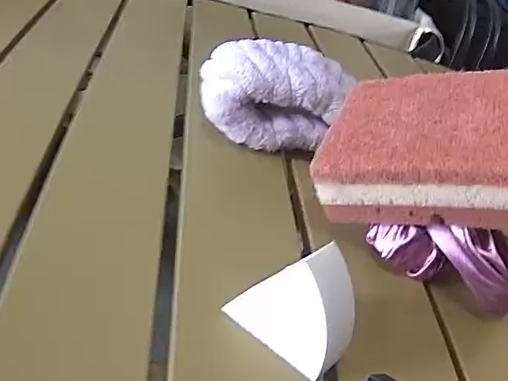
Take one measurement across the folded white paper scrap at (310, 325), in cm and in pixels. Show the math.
Real size ≈ 3.7 cm
Edge pixels: (276, 273), (336, 363)
Size in pixels = √((336 − 276)² + (363 − 273)²) = 108 px
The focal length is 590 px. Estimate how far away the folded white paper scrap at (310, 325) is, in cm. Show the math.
Distance = focal length × real size ÷ size in pixels = 590 × 3.7 ÷ 108 = 20.2 cm
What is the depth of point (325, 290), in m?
0.187
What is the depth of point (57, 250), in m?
0.227
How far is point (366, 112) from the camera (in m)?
0.254
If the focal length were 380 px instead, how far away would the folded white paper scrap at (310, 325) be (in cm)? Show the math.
Distance = focal length × real size ÷ size in pixels = 380 × 3.7 ÷ 108 = 13.0 cm
